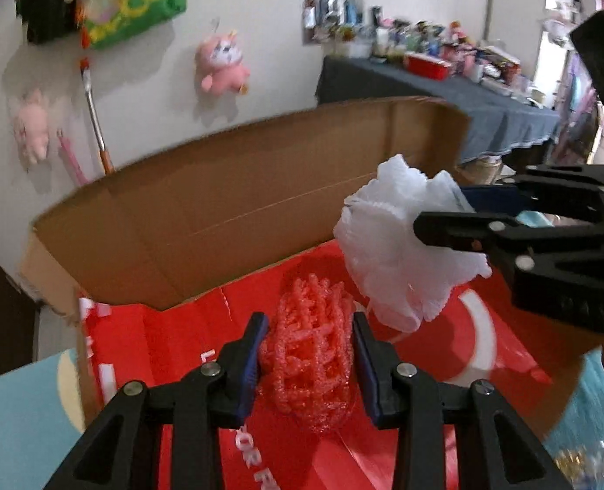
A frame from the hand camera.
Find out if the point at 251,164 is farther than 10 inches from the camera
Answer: no
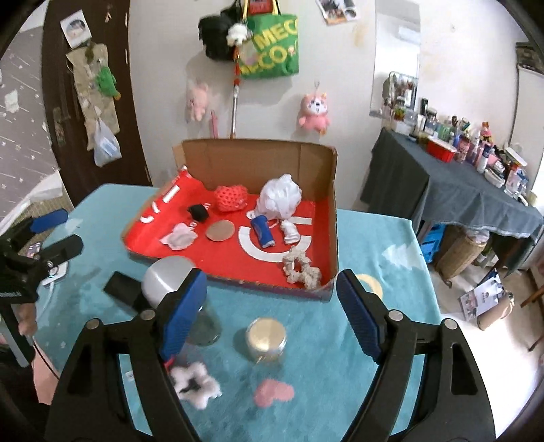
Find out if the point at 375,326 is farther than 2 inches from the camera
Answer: yes
